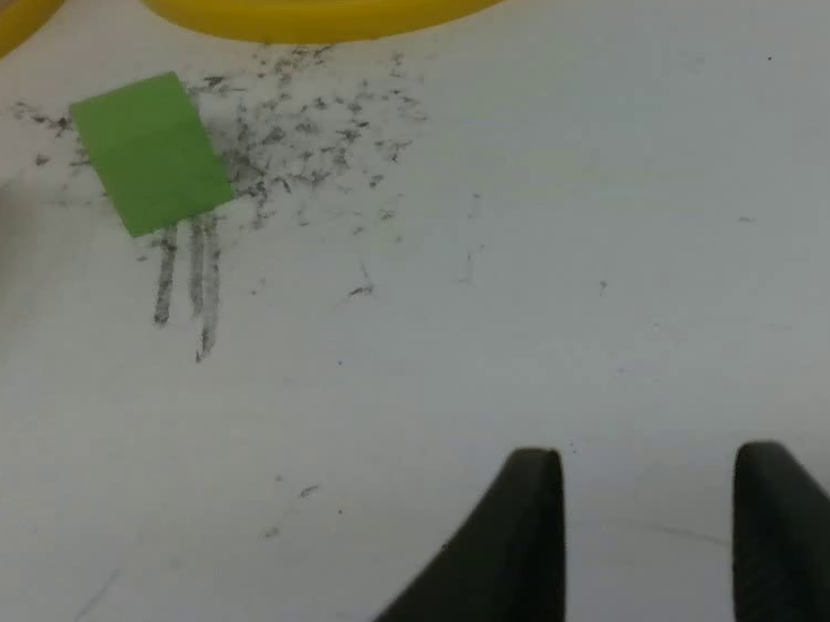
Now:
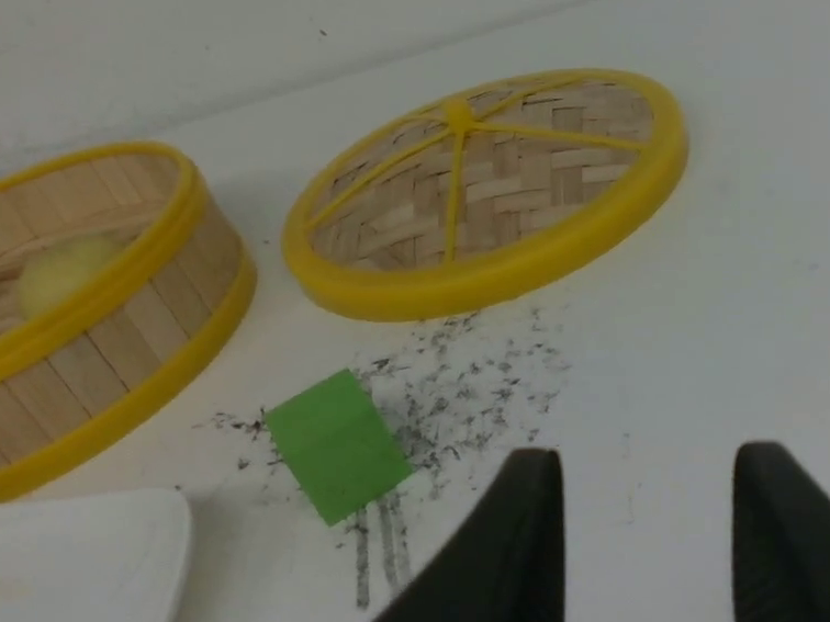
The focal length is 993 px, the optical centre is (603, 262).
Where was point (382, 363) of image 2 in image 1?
[215, 81]
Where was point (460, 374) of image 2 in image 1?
[303, 107]
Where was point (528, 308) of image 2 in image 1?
[389, 51]
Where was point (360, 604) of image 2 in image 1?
[158, 321]
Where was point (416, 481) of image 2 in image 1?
[238, 206]
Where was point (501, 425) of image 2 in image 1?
[341, 165]
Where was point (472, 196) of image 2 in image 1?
out of view
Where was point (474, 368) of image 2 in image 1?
[320, 103]
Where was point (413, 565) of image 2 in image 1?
[223, 290]
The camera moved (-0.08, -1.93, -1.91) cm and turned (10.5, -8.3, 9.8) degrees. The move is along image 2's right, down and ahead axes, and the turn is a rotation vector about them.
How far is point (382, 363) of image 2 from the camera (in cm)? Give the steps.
Same point in image 1: (215, 81)
Lens distortion: small
Corrected for the turn = (215, 81) rotated by (-10.5, 8.3, -9.8) degrees = (367, 321)
Disparity in y = 321 - 363 = -42 px
Pixels from centre = 321 - 262 = 59 px
Depth = (focal length × move down - pixels from centre × move ahead) / disparity = (993 × (-1.93) - 59 × (-1.91)) / (-42) = (-1916.49 - (-112.69)) / (-42) = -1803.8 / (-42) = 42.9 cm
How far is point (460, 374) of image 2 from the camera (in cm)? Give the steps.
Same point in image 1: (303, 107)
Lens distortion: small
Corrected for the turn = (303, 107) rotated by (-10.5, 8.3, -9.8) degrees = (450, 331)
Disparity in y = 331 - 374 = -43 px
Pixels from centre = 331 - 262 = 69 px
Depth = (focal length × move down - pixels from centre × move ahead) / disparity = (993 × (-1.93) - 69 × (-1.91)) / (-43) = (-1916.49 - (-131.79)) / (-43) = -1784.7 / (-43) = 41.5 cm
